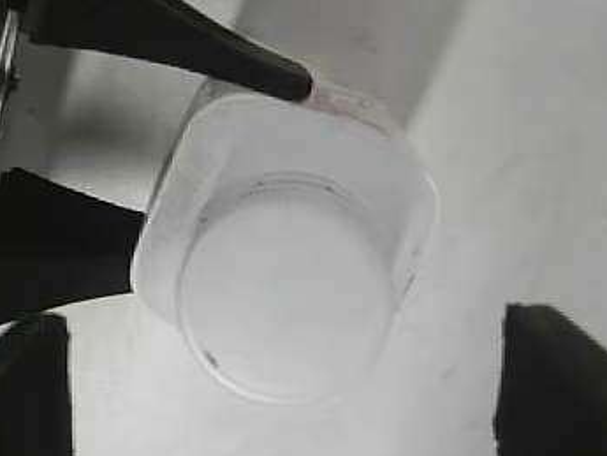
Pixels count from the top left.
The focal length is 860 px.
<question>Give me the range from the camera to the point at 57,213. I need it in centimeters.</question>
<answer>It's 23 cm away.</answer>
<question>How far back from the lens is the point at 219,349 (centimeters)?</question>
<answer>It's about 16 cm away.</answer>
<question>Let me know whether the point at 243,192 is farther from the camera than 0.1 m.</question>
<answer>yes</answer>
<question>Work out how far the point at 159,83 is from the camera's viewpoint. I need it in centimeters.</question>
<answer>It's roughly 26 cm from the lens.</answer>
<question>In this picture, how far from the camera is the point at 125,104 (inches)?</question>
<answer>10 in.</answer>
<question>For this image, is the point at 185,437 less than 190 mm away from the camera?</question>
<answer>no</answer>
